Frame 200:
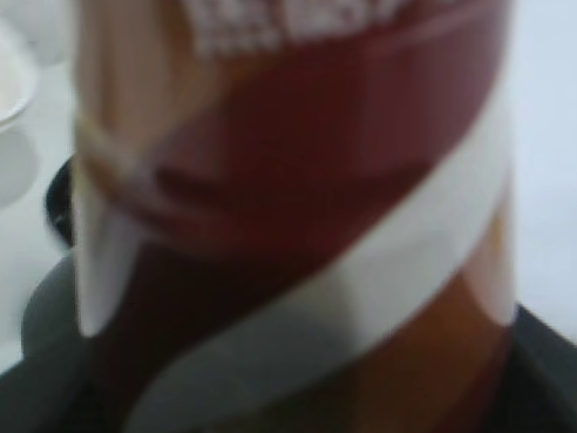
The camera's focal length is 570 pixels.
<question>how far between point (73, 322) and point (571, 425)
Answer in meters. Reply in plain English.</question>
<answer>Around 0.18 m, point to point.</answer>
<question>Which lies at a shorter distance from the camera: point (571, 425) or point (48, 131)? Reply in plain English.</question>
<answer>Looks like point (571, 425).</answer>
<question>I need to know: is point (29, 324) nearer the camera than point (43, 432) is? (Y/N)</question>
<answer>N</answer>
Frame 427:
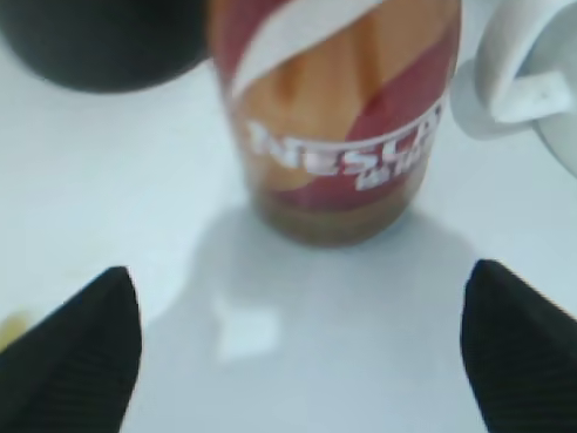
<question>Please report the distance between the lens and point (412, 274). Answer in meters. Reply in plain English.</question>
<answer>Somewhere near 0.14 m.</answer>
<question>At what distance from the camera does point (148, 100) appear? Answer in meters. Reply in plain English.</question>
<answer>That's 0.17 m.</answer>
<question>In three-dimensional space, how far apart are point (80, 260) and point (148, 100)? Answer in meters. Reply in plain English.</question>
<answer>Estimated: 0.05 m.</answer>
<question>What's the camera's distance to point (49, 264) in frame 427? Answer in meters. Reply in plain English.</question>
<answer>Depth: 0.14 m.</answer>
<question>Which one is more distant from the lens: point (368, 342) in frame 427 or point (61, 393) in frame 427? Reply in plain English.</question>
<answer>Probably point (368, 342) in frame 427.</answer>
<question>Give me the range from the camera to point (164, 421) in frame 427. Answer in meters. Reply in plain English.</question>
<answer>That's 0.12 m.</answer>
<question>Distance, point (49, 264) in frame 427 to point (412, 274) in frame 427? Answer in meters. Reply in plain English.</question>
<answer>Estimated: 0.09 m.</answer>
